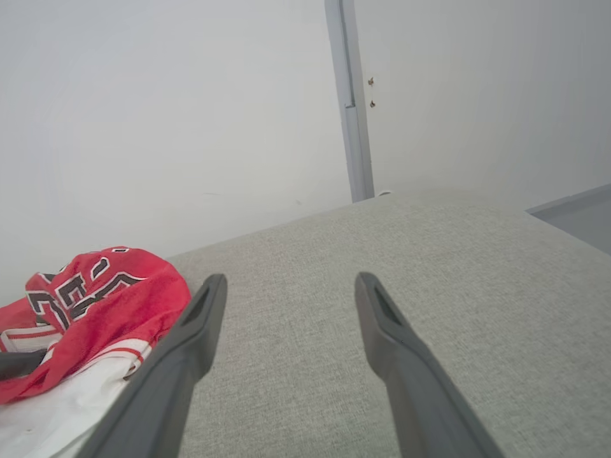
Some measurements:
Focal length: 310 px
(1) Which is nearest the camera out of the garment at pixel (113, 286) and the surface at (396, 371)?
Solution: the surface at (396, 371)
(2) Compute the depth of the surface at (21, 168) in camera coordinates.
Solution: around 18 inches
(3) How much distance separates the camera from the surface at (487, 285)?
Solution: around 10 inches
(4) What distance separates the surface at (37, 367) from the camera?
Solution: around 9 inches
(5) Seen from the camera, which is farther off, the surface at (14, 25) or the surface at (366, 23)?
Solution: the surface at (366, 23)
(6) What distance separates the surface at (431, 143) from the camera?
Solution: around 27 inches
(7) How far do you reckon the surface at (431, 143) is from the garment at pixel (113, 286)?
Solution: around 25 inches
